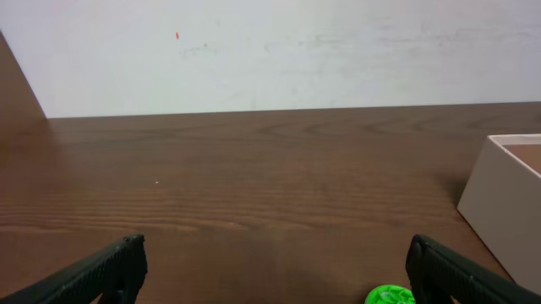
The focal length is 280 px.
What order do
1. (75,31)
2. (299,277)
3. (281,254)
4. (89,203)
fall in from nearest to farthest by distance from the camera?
1. (299,277)
2. (281,254)
3. (89,203)
4. (75,31)

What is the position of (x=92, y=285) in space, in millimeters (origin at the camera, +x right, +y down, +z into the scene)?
(-46, 34, 69)

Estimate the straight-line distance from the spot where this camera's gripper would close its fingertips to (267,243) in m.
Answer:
0.22

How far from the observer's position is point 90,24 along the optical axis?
1.777 ft

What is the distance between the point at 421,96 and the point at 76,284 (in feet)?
2.22

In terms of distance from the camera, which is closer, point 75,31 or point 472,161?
point 472,161

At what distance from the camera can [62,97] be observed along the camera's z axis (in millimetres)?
620

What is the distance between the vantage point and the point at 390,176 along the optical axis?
15.75 inches

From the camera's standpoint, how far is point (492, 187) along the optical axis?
0.28 m

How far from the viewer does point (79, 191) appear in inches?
15.69

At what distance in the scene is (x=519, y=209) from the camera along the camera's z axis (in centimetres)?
24.8

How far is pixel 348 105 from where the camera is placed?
0.62m

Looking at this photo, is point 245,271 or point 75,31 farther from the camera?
point 75,31

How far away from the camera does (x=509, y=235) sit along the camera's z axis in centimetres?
26.0

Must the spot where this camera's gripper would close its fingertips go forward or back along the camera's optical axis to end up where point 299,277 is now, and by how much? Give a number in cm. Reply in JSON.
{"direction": "forward", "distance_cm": 17.3}

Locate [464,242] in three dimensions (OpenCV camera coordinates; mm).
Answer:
(208, 98, 295)

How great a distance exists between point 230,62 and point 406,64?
1.202ft

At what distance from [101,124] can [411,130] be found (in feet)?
2.12

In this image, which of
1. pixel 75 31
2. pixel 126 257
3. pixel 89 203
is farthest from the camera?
pixel 75 31

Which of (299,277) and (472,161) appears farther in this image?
(472,161)

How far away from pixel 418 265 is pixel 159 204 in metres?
0.34

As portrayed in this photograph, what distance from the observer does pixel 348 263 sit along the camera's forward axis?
0.28 meters

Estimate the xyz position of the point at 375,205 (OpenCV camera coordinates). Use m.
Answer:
(0.132, 0.068, 0.349)

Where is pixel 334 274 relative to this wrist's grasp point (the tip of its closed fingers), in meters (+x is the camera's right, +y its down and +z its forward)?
(0.062, 0.086, 0.175)

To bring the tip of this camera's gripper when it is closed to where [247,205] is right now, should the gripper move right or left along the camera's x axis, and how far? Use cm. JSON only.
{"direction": "left", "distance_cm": 3.2}

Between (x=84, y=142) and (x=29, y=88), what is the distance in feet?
0.75

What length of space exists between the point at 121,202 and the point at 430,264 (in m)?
0.39
